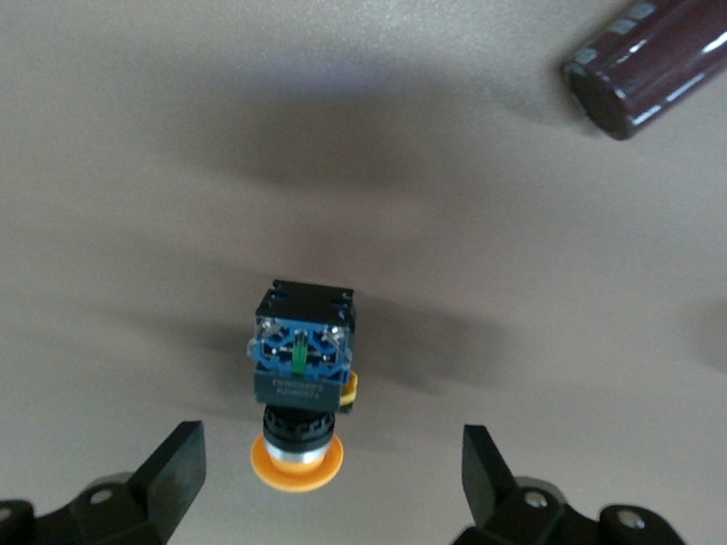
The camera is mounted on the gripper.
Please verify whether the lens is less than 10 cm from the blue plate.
not in the image
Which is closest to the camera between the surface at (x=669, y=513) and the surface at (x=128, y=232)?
the surface at (x=128, y=232)
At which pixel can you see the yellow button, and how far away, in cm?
(x=299, y=380), 16 cm
